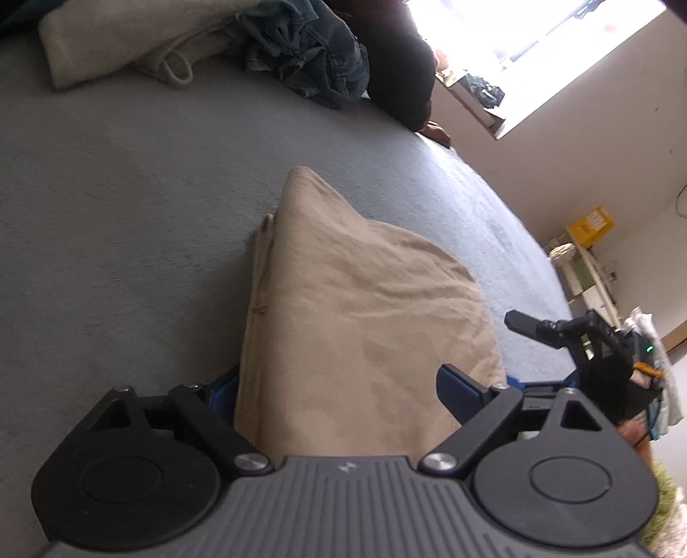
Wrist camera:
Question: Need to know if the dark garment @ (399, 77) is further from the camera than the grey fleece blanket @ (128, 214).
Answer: Yes

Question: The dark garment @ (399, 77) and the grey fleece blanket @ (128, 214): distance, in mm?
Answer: 647 millimetres

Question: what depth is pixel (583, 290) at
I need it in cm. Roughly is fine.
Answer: 145 centimetres

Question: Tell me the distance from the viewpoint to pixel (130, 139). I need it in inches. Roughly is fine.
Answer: 6 inches

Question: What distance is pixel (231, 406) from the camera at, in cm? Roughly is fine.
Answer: 11 centimetres

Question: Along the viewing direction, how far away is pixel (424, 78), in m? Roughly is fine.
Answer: 0.58 metres

